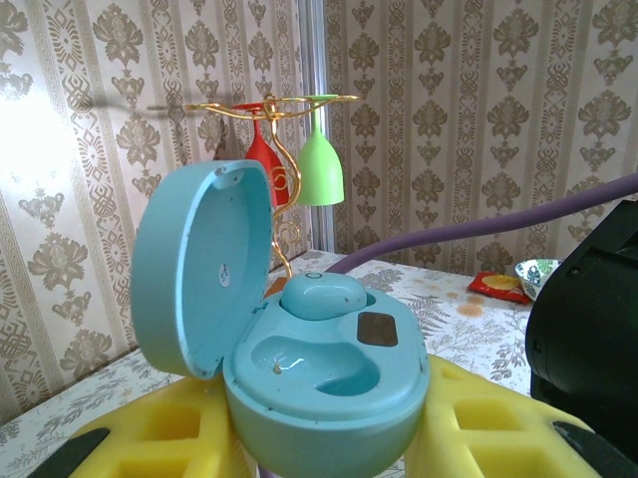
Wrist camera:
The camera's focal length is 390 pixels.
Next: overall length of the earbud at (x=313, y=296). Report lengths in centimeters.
At full length, the earbud at (x=313, y=296) measures close to 2.0cm.

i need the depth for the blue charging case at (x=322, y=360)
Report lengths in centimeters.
The blue charging case at (x=322, y=360) lies at roughly 7.7cm from the camera.

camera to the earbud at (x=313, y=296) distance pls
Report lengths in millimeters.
The earbud at (x=313, y=296) appears at a camera distance of 90mm.

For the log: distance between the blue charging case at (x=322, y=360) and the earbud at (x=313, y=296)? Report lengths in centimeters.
From the blue charging case at (x=322, y=360) to the earbud at (x=313, y=296) it is 1.7cm.

